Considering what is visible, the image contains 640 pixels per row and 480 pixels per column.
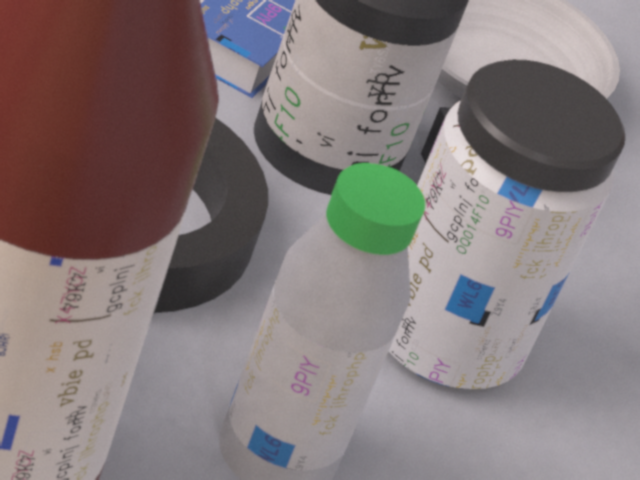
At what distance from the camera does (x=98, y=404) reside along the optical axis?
60.5cm

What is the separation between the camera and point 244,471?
713 millimetres

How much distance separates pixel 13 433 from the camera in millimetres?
597

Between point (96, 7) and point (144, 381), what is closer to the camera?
point (96, 7)

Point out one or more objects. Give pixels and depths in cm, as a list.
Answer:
- bottle [325, 331]: 66.3 cm

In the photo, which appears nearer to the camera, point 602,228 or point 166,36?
point 166,36

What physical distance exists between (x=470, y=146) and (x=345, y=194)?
0.288 ft

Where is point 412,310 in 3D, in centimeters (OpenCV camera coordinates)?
(3.5, 2.7, 76.2)

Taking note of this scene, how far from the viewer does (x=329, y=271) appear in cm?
65.6

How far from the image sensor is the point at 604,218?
0.892m

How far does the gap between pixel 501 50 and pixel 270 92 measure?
15.9cm

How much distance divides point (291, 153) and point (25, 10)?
1.070 feet

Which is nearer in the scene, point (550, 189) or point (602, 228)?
point (550, 189)

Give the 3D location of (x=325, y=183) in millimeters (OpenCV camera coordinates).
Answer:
(2, -24, 845)

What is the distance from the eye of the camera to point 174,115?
537 millimetres

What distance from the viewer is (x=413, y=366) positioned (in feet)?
2.536

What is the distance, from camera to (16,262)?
55.3cm

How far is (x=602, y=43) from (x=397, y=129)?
0.537 ft
